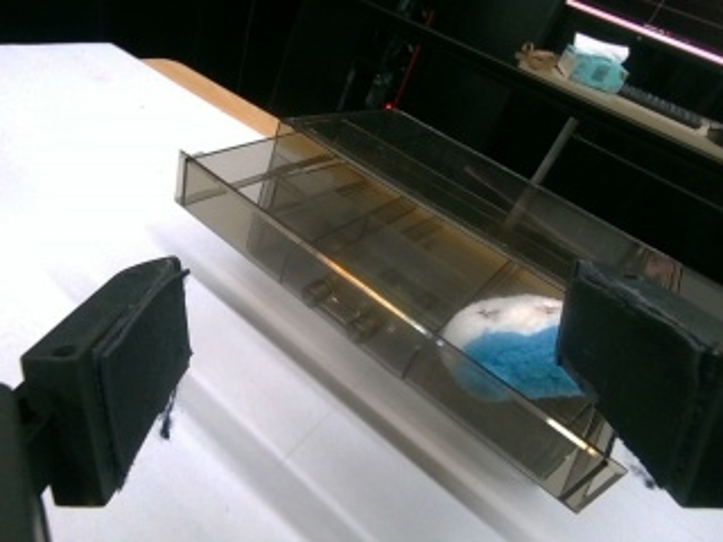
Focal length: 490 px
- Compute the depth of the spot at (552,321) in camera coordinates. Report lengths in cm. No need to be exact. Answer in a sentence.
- From the viewpoint of this photo, the spot at (552,321) is 20 cm away.
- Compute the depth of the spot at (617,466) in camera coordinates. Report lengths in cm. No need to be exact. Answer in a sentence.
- From the viewpoint of this photo, the spot at (617,466) is 16 cm away.
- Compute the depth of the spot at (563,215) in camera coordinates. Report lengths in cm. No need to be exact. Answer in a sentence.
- From the viewpoint of this photo, the spot at (563,215) is 34 cm away.
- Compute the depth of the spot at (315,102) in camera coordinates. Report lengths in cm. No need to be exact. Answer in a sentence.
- From the viewpoint of this photo, the spot at (315,102) is 166 cm away.
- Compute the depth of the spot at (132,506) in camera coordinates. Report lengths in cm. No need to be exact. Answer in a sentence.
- From the viewpoint of this photo, the spot at (132,506) is 19 cm away.
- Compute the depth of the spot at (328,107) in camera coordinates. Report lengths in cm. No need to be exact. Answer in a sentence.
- From the viewpoint of this photo, the spot at (328,107) is 171 cm away.
